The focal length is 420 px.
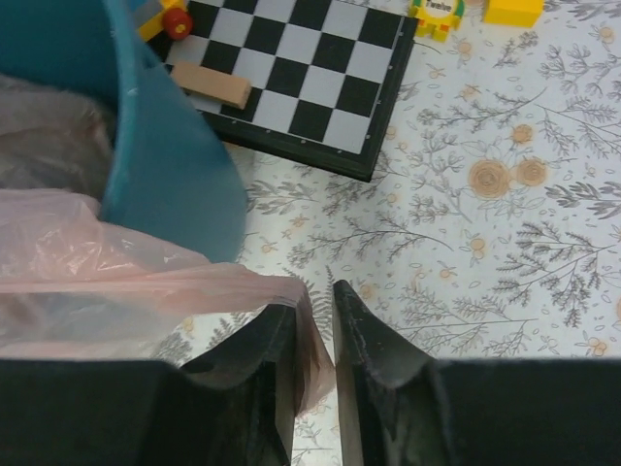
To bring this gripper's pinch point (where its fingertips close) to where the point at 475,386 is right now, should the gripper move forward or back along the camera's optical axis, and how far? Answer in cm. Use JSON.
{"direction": "back", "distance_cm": 11.8}

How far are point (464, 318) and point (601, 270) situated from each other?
0.135 metres

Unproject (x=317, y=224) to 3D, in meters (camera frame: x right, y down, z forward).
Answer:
(0.007, -0.008, 0.422)

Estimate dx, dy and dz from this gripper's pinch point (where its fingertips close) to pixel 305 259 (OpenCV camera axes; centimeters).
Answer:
(-0.8, 0.7, 27.0)

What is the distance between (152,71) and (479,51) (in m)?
0.359

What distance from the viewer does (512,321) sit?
0.388m

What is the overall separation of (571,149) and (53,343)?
444 millimetres

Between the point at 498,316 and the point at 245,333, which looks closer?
the point at 245,333

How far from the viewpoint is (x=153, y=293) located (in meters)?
0.139

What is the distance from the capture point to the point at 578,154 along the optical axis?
399 mm

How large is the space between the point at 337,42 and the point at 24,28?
25.4cm

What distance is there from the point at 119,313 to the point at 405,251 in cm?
30.2

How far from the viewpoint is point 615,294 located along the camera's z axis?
380mm

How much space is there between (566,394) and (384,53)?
41.1cm

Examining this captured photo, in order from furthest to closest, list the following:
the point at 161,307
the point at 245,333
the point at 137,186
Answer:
the point at 137,186
the point at 161,307
the point at 245,333

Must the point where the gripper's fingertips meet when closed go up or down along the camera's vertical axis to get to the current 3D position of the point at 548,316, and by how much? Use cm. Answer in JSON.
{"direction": "down", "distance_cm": 5.9}

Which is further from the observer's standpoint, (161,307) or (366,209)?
(366,209)

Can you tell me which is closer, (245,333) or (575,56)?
(245,333)

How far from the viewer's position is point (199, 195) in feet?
0.839

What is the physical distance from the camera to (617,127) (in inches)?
15.67

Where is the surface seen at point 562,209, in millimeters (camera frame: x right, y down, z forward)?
(242, -23, 395)

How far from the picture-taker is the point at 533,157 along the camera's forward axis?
1.327 feet

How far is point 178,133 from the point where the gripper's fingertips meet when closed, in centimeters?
11.6

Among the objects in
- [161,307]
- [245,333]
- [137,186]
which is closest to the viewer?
[245,333]

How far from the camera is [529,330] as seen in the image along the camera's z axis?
0.385 m

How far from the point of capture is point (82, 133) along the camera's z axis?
0.899 feet

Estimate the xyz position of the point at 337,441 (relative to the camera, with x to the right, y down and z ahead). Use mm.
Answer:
(25, 198, 394)
